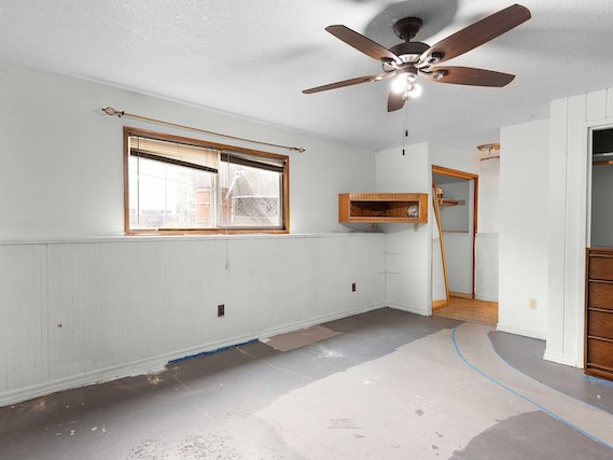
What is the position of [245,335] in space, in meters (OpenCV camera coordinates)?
(-0.64, 1.09, 3.56)

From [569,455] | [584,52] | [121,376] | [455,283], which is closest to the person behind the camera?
[569,455]

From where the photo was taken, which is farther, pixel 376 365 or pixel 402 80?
pixel 376 365

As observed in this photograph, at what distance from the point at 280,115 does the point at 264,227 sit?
1237mm

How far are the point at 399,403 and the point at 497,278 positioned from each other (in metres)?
3.88

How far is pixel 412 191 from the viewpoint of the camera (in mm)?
4848

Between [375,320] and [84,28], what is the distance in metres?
4.02

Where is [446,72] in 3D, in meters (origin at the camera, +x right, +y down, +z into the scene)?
(0.79, -0.89, 1.99)

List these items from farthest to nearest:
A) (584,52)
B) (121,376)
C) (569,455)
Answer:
1. (121,376)
2. (584,52)
3. (569,455)

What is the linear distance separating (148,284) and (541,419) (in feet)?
9.69

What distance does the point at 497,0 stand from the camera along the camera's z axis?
1.72 meters

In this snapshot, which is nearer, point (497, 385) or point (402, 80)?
point (402, 80)

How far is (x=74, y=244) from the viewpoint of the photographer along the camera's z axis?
8.21 ft

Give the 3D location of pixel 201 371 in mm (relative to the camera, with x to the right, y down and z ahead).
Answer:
(-870, 1170, 2852)

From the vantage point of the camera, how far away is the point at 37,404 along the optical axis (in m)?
2.28

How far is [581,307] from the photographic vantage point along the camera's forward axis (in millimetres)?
3046

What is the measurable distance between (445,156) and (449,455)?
160 inches

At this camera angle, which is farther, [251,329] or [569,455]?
[251,329]

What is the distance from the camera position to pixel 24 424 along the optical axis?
2.05 meters

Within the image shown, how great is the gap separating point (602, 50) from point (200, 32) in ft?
8.17

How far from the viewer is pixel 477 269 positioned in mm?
5685

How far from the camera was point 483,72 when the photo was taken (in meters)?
1.95

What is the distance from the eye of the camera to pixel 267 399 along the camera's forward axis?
241cm
